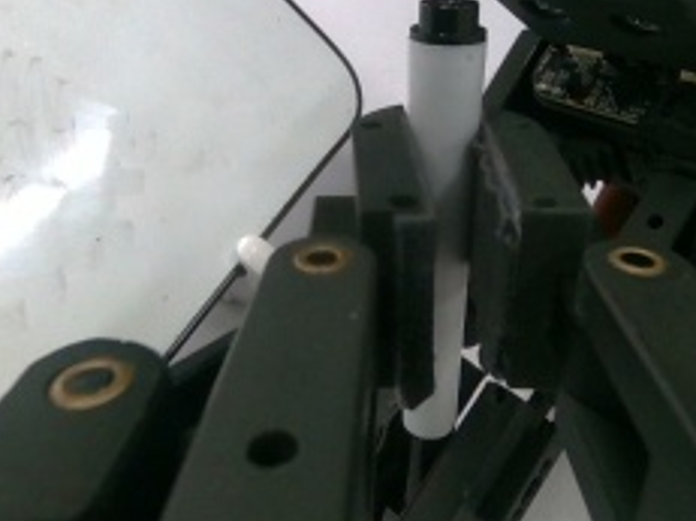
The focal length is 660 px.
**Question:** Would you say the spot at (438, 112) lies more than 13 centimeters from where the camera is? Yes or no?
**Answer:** no

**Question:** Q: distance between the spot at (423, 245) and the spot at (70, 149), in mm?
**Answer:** 175 millimeters

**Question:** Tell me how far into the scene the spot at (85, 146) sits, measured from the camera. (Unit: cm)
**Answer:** 22.7 centimeters

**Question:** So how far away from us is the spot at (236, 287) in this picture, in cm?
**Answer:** 25.8 centimeters

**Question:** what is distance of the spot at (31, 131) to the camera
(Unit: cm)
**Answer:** 21.9 centimeters

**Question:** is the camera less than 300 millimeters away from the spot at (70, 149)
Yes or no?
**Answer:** yes

